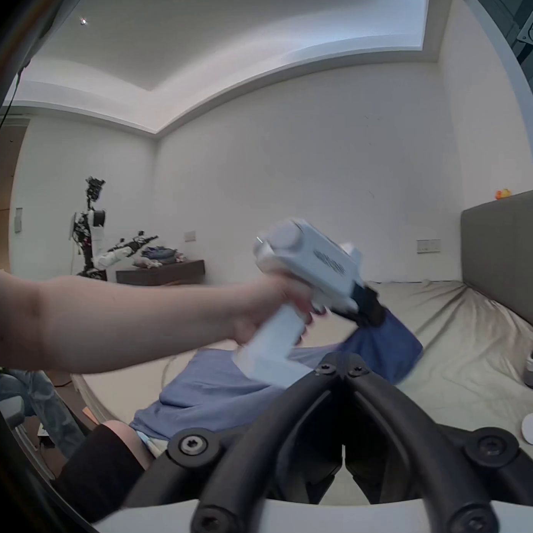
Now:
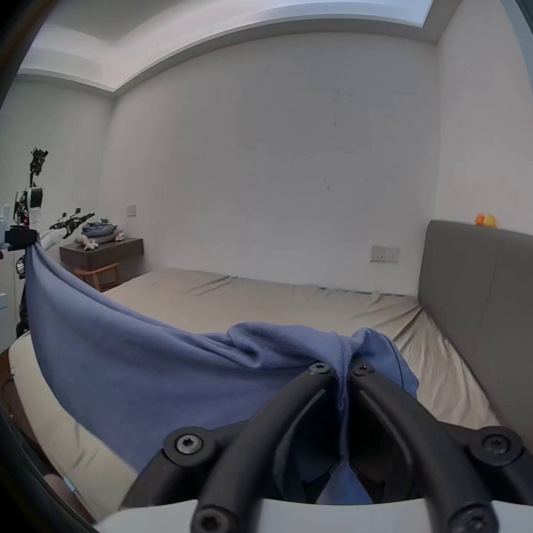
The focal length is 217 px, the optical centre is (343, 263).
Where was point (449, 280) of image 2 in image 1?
[484, 252]
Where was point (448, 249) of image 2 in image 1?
[479, 227]
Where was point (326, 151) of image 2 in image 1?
[365, 166]
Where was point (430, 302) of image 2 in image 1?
[474, 279]
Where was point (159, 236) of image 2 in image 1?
[219, 256]
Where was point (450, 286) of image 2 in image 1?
[487, 256]
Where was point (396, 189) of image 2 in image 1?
[428, 190]
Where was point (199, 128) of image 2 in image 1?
[250, 159]
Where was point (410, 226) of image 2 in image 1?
[445, 219]
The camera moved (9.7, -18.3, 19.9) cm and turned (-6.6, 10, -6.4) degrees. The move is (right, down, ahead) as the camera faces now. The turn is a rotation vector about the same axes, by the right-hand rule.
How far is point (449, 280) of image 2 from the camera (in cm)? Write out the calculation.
Same point in image 1: (484, 252)
Lens distortion: too large to triangulate
Depth by eye ≈ 89.3 cm
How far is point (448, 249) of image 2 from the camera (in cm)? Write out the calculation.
Same point in image 1: (479, 227)
Lens distortion: too large to triangulate
Depth by eye ≈ 92.3 cm
